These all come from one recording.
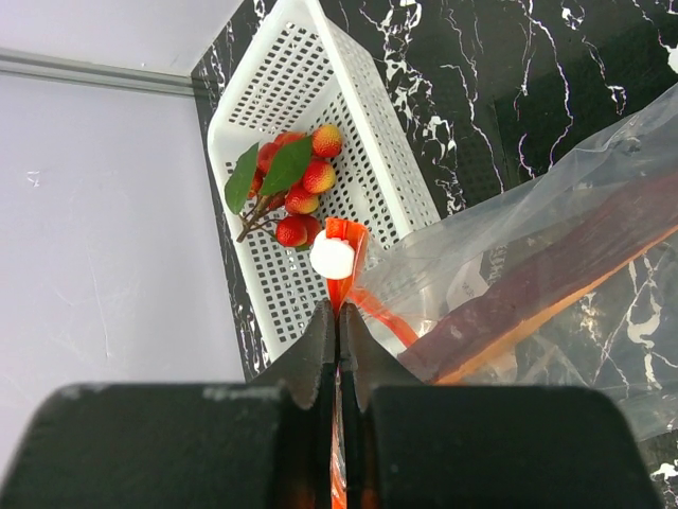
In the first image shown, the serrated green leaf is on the left.
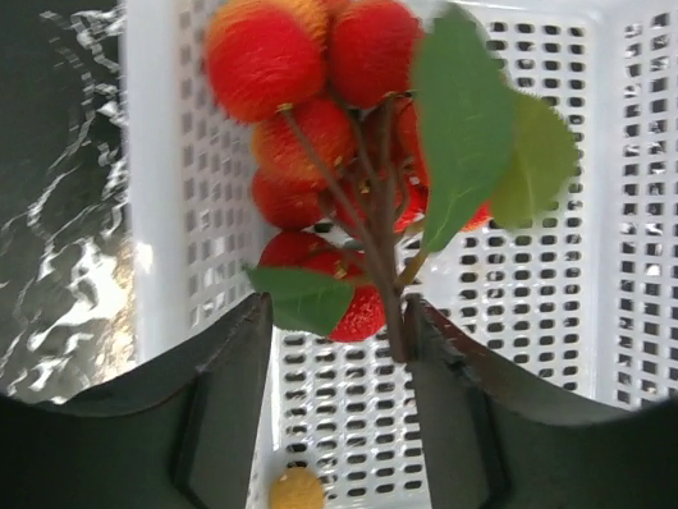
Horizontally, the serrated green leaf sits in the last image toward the right.
